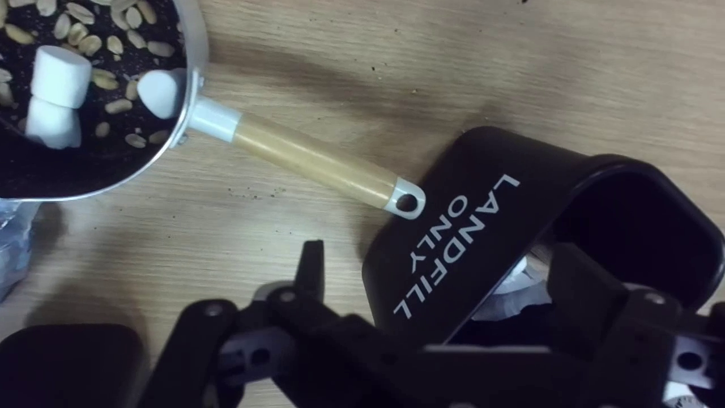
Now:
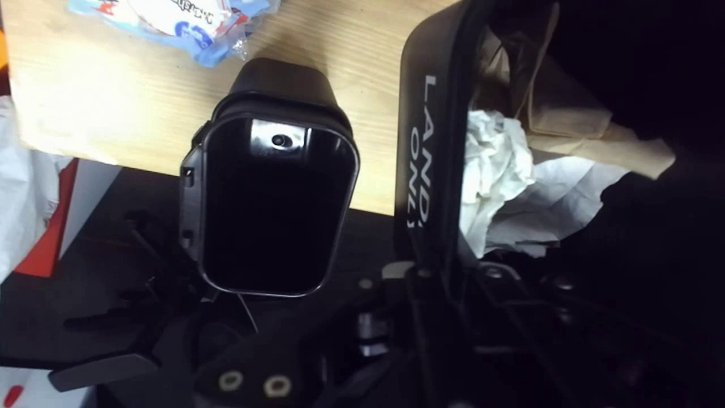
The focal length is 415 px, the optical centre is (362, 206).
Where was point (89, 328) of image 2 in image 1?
out of view
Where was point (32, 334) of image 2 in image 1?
out of view
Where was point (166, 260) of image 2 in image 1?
out of view
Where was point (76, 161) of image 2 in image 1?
out of view
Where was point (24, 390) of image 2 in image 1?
out of view
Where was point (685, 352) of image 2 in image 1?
on the gripper
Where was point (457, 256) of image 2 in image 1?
on the gripper
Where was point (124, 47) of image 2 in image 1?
out of view
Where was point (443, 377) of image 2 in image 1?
on the gripper
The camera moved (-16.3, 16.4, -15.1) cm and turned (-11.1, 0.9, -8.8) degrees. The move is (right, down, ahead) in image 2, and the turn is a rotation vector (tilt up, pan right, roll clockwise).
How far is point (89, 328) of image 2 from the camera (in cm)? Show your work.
Same point in image 1: out of view, so can't triangulate
Depth ~ 110.0 cm
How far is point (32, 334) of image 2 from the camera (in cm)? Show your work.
Same point in image 1: out of view, so can't triangulate
Depth ~ 161.5 cm
